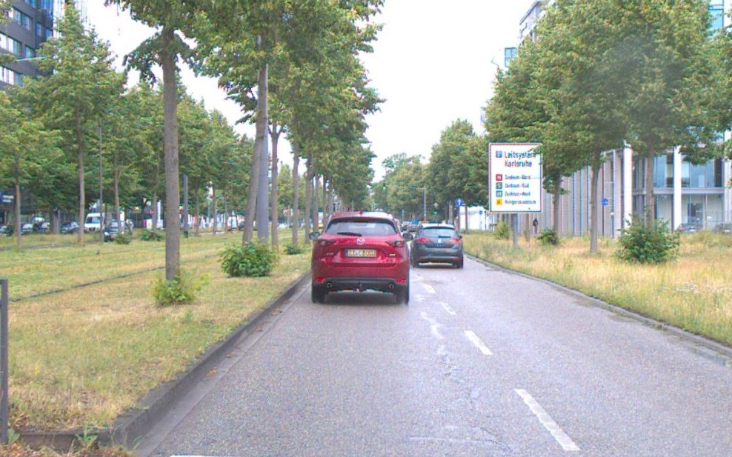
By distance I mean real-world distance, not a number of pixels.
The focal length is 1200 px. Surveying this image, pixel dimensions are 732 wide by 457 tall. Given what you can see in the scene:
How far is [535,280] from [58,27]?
116ft

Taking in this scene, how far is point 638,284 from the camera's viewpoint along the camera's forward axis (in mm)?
24520

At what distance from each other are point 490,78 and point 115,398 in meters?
50.9

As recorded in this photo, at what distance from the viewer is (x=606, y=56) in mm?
38021

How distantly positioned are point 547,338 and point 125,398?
817 centimetres

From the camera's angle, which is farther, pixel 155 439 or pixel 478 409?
pixel 478 409

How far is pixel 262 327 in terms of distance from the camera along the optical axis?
1691cm

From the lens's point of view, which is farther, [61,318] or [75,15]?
[75,15]

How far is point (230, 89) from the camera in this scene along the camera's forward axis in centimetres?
3842

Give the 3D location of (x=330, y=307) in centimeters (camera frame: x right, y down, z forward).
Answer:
(-63, 133, 2105)

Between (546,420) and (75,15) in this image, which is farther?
(75,15)

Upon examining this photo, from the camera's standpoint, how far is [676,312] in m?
18.5

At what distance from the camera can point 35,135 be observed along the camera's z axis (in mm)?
48690

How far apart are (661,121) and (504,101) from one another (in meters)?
19.8

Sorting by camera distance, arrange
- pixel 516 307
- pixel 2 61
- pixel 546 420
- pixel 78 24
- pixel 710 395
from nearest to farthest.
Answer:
pixel 546 420 < pixel 710 395 < pixel 516 307 < pixel 2 61 < pixel 78 24

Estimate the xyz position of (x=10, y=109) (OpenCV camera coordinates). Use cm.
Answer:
(-1411, -449, 4777)

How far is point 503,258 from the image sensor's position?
4266cm

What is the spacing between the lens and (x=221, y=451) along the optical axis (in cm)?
801

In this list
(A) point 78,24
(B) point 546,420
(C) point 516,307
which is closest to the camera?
(B) point 546,420

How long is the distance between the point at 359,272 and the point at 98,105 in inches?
1667

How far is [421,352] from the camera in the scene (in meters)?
14.3

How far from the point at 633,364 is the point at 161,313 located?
21.7 ft

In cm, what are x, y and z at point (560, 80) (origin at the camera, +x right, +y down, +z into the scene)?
(779, -567, 4772)
